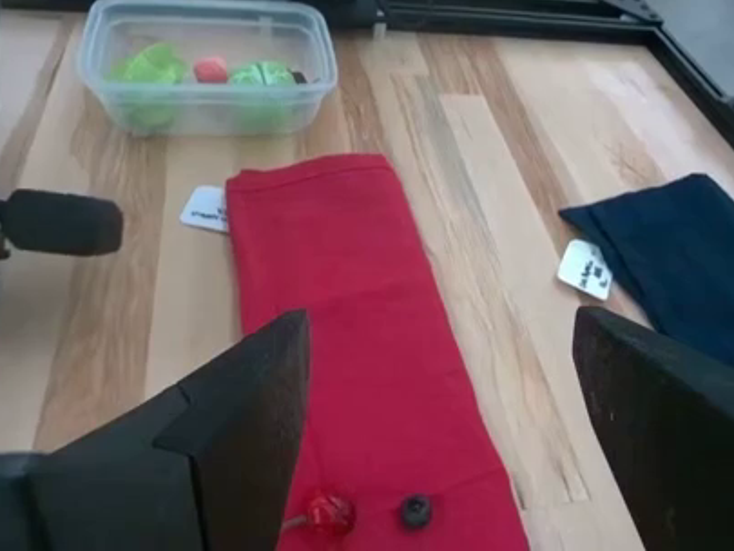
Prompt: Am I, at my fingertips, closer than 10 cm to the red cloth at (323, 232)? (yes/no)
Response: No.

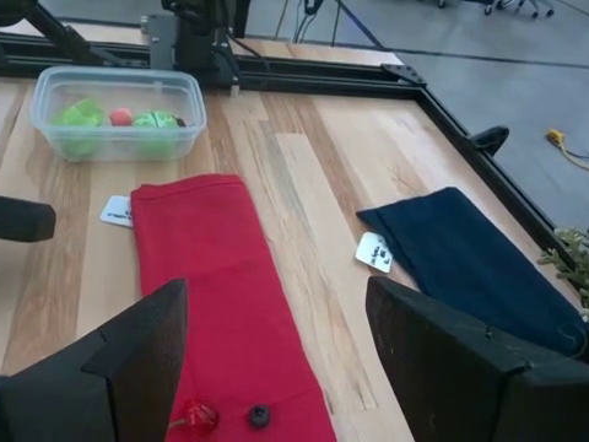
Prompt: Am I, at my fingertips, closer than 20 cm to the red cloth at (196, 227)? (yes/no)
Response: No.

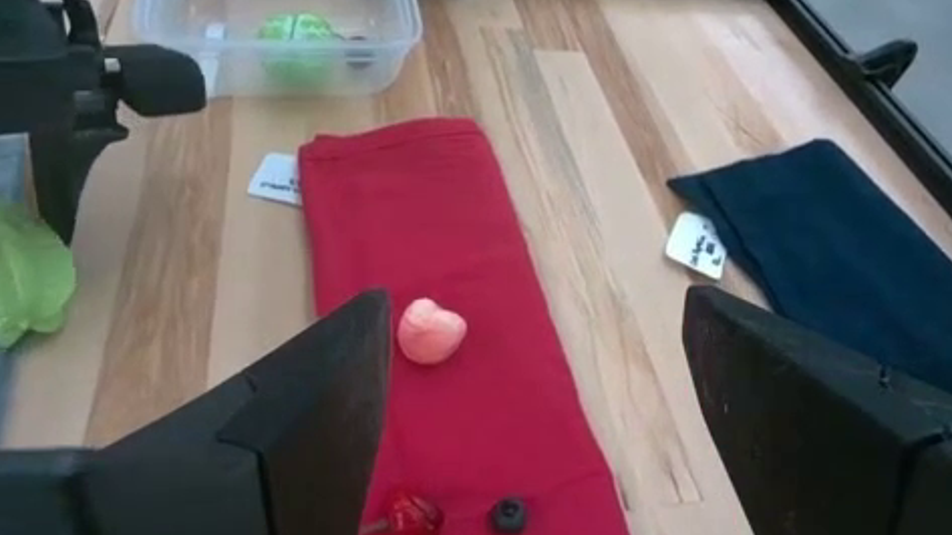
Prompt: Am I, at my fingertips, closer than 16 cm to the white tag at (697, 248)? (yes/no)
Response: No.

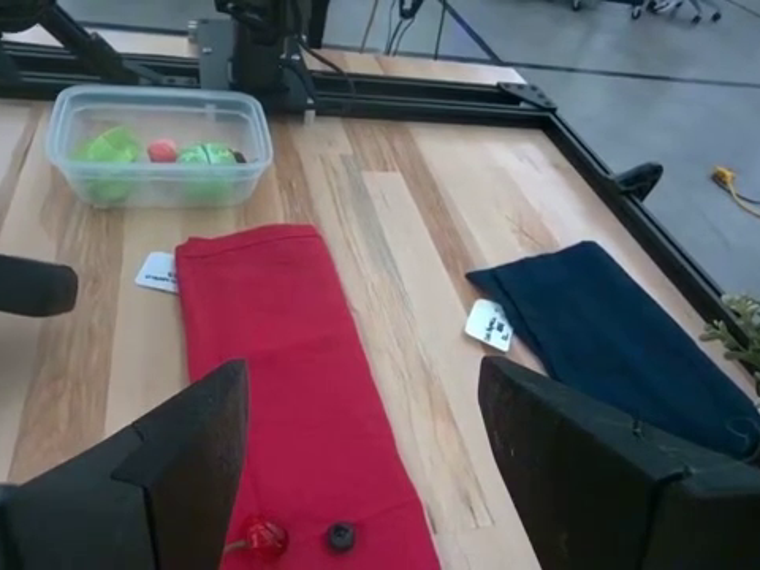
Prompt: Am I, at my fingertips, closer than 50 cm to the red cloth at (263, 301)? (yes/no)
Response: Yes.

